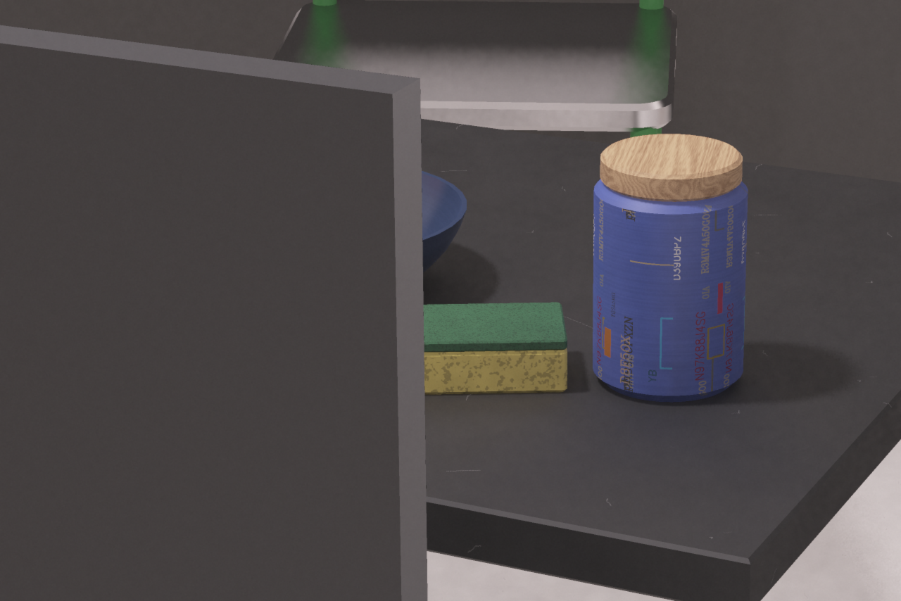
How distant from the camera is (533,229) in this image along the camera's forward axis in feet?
6.033

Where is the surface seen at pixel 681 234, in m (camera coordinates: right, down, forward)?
(0.121, -0.034, 1.533)

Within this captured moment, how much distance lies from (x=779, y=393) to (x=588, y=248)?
0.837ft

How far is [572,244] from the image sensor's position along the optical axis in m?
1.812

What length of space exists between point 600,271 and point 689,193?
0.071m

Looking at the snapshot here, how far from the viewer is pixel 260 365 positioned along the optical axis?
3.305ft

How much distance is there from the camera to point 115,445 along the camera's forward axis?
104.7 cm

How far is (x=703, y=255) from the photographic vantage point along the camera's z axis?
1539 mm

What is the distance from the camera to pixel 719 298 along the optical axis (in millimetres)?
1553

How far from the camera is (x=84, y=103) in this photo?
100.5 centimetres

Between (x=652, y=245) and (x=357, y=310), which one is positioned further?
(x=652, y=245)

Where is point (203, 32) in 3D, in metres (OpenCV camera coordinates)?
(-0.342, -0.371, 4.062)

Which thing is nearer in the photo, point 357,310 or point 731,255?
point 357,310

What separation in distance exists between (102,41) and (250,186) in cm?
7.8

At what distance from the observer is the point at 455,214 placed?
174.2 cm

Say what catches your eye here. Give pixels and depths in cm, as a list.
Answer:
- sponge (495, 348): 157.5 cm

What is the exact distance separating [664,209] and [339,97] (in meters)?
0.591

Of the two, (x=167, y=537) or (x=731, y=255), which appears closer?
(x=167, y=537)
